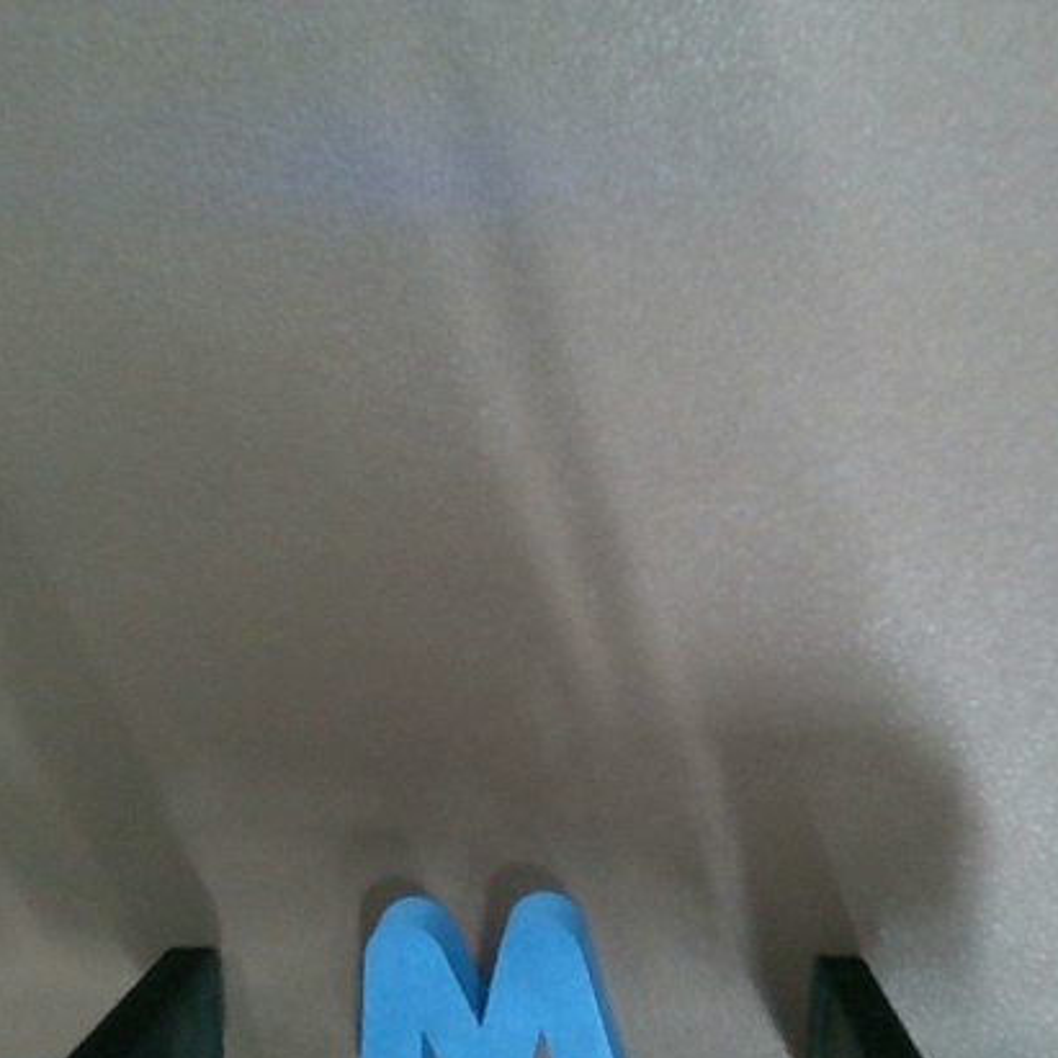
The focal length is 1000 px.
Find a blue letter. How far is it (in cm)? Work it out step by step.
Position in the image: (426, 1005)
Endpoints: (364, 1010), (609, 1004)
Span in pixels = √((609 - 364)² + (1010 - 1004)²) = 245 px
Real span ≈ 3.5 cm
Distance = focal length × real span / span in pixels = 1000 × 3.5 / 245 = 14.3 cm
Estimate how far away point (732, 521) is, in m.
0.129
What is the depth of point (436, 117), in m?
0.122
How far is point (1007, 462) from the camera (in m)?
0.125
